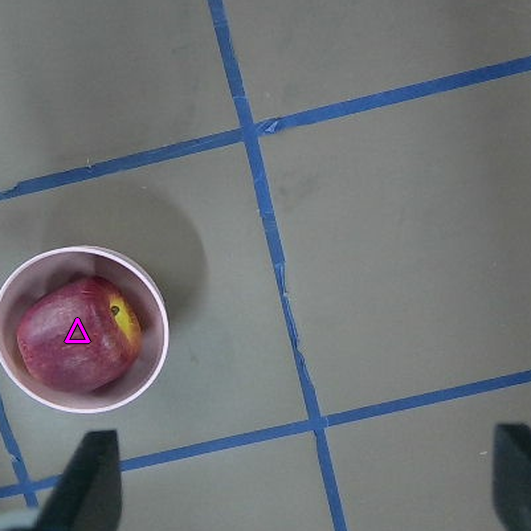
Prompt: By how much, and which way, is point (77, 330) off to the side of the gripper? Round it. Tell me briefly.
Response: Maybe 14 centimetres to the left.

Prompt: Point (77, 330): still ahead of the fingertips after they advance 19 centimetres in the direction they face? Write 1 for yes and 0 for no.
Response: 1

